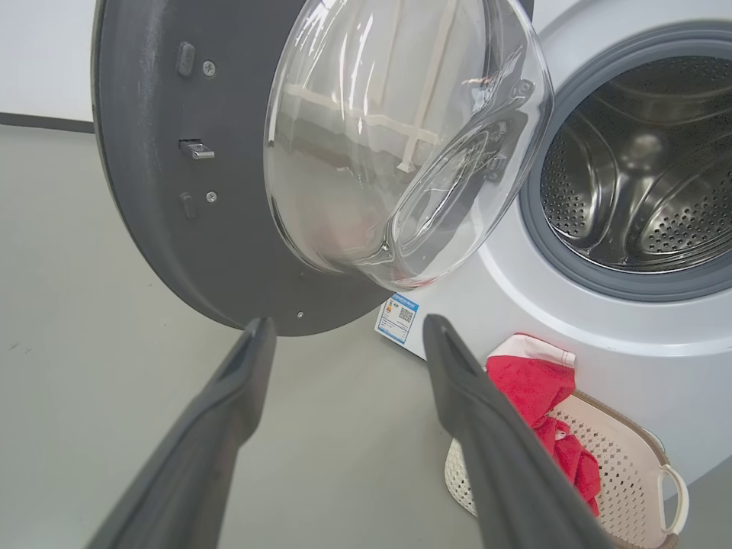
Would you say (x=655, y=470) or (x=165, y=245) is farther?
(x=655, y=470)

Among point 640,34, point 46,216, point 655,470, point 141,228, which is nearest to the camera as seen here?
point 141,228

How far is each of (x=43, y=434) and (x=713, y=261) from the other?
962mm

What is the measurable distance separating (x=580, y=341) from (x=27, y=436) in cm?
84.7

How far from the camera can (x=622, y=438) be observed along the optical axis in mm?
590

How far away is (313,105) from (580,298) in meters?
0.512

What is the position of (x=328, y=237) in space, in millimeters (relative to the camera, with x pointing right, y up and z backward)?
(-33, 32, -322)

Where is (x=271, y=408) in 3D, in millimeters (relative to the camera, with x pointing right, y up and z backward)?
(-162, -230, -636)

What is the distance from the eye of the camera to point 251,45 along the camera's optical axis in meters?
0.211

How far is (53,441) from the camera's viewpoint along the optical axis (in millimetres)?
518

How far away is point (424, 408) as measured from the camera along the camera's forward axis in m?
0.700

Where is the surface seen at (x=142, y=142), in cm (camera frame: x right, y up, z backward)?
(-12.5, 7.4, -19.8)

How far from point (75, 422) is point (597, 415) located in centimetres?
82.1

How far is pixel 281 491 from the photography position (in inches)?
20.94

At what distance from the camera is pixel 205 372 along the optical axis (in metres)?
0.663

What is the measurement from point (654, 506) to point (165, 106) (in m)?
0.723

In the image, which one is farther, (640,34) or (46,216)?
(46,216)

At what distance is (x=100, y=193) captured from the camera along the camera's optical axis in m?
1.097

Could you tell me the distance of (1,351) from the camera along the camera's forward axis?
61.7 cm

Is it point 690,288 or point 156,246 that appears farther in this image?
point 690,288

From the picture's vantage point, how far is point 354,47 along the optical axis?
0.250 metres

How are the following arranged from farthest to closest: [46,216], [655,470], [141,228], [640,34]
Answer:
1. [46,216]
2. [655,470]
3. [640,34]
4. [141,228]

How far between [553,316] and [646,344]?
12.8 cm
